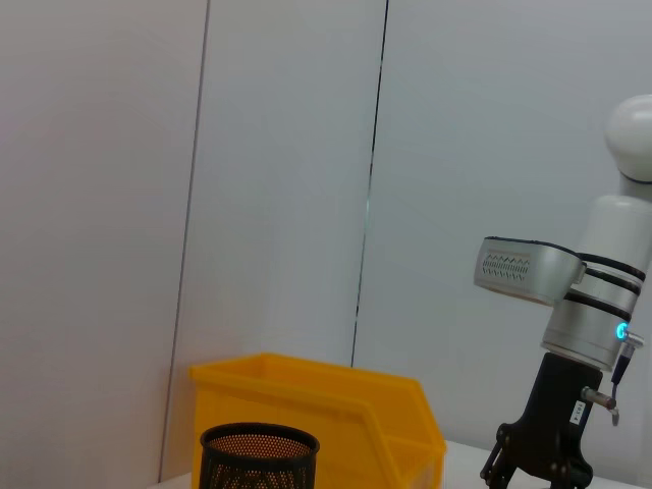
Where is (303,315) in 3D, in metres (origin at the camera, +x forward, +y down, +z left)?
(0.837, 0.093, 0.022)

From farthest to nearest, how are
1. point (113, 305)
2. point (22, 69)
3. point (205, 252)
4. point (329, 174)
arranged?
point (329, 174) > point (205, 252) > point (113, 305) > point (22, 69)

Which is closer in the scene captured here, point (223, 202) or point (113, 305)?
point (113, 305)

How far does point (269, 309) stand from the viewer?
2.507 ft

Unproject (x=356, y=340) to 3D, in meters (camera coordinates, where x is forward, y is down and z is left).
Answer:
(0.974, 0.148, -0.058)

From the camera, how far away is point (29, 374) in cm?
48.3

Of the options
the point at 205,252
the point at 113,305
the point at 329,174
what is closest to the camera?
the point at 113,305

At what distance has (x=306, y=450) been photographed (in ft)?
1.49

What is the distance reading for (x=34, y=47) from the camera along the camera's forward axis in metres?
0.47

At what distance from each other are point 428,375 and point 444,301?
113 mm

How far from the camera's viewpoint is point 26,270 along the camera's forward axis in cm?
47.5

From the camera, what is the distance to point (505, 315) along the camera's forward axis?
87.4cm

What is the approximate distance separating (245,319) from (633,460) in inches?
20.67

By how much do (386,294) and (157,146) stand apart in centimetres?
48.1

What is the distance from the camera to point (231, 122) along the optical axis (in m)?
0.68

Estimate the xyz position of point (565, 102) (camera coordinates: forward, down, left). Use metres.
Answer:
(0.863, -0.200, -0.340)

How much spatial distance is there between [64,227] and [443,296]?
57.4cm

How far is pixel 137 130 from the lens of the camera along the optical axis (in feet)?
1.83

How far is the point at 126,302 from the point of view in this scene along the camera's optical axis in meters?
0.56

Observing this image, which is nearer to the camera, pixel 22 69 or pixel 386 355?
pixel 22 69

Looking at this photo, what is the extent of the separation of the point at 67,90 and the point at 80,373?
23.2 centimetres

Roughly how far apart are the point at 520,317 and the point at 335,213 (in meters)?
0.29

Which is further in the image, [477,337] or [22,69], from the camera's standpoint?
[477,337]
